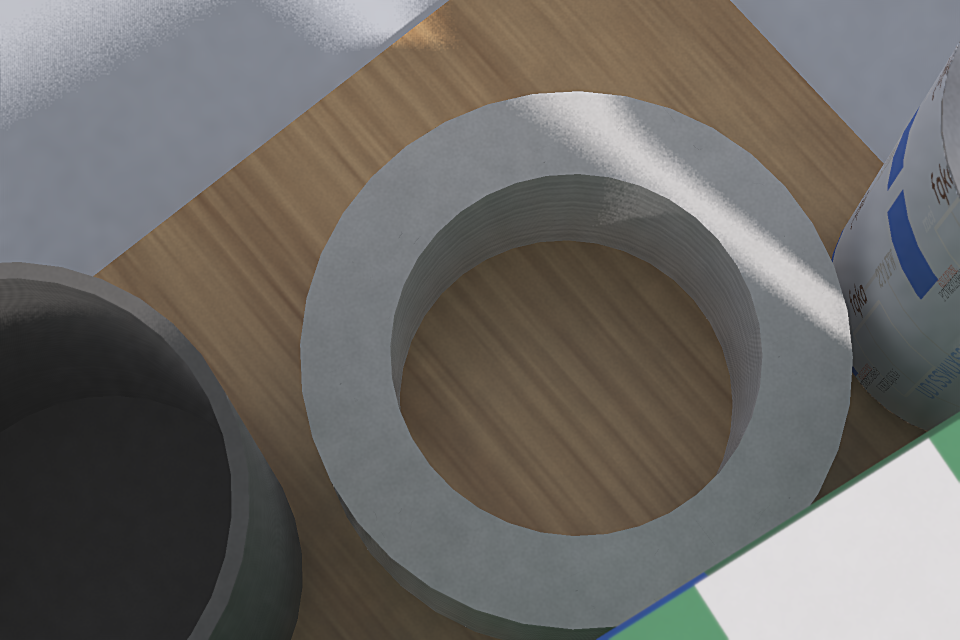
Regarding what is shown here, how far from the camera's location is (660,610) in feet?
0.78

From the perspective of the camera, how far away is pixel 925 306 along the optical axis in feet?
1.22

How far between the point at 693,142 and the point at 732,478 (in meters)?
0.07

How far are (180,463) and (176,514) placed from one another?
12 mm

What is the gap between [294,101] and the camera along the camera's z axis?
461 millimetres

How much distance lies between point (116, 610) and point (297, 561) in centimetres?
4.2

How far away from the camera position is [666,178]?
15.86 inches

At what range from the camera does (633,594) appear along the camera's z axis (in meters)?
0.38

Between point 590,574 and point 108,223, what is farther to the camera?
point 108,223

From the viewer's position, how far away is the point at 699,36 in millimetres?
462

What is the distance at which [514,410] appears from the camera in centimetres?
43.9

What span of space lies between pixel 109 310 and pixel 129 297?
11 mm

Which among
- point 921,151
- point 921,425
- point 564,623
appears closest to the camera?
point 921,151

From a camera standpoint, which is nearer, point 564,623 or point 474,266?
point 564,623

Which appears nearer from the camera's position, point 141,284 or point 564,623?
point 564,623

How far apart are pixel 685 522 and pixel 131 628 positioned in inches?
4.98

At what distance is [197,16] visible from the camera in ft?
1.53

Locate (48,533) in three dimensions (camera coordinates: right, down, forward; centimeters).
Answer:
(-9.6, 4.7, 42.8)

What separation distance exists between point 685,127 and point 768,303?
4.2cm

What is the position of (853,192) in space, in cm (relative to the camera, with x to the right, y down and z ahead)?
(8.8, -3.0, 45.2)

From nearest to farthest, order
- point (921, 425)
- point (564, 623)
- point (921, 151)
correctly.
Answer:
point (921, 151) → point (564, 623) → point (921, 425)

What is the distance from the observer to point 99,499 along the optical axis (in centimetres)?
43.0

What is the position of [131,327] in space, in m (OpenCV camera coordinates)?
(-0.064, 0.001, 0.355)
